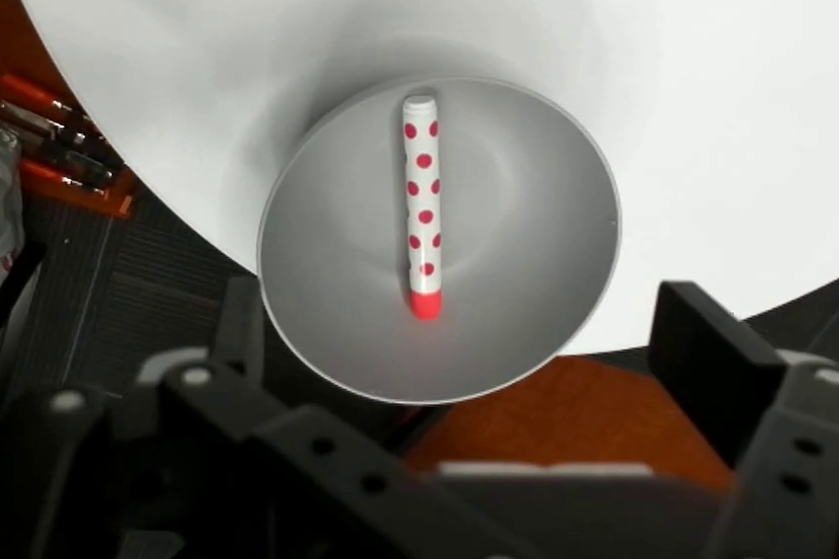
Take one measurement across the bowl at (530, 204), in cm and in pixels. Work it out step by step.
Actual span ≈ 16.4 cm
Opposite edges: (438, 77), (438, 403)
Span in the image = 403 − 77 = 326 px
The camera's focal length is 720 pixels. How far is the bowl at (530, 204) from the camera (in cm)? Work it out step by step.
Distance = focal length × actual span ÷ span in the image = 720 × 16.4 ÷ 326 = 36.2 cm
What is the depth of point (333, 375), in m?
0.347
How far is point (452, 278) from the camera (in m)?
0.415
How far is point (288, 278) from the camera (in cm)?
34.8
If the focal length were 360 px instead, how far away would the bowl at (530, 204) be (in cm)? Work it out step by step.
Distance = focal length × actual span ÷ span in the image = 360 × 16.4 ÷ 326 = 18.1 cm
